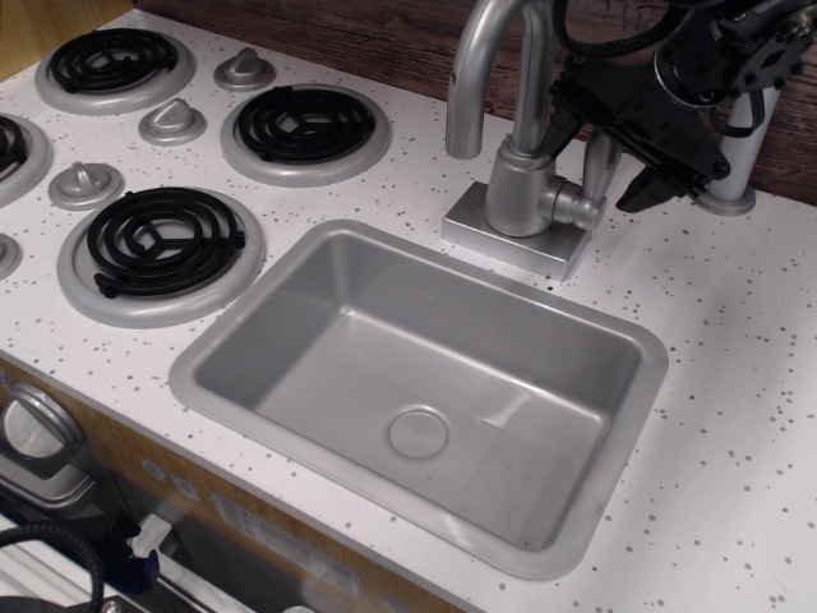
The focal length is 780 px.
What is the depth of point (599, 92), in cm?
40.1
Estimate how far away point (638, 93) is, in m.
0.381
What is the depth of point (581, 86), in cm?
41.3
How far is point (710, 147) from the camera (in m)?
0.406
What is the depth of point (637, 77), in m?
0.408
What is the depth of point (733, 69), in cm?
34.0
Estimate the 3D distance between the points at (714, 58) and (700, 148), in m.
0.078
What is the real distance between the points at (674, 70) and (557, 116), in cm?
8.1
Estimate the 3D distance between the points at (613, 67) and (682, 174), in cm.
6.8
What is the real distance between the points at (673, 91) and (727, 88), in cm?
2.3
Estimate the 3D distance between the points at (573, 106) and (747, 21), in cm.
12.9
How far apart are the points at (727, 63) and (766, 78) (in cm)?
2.5
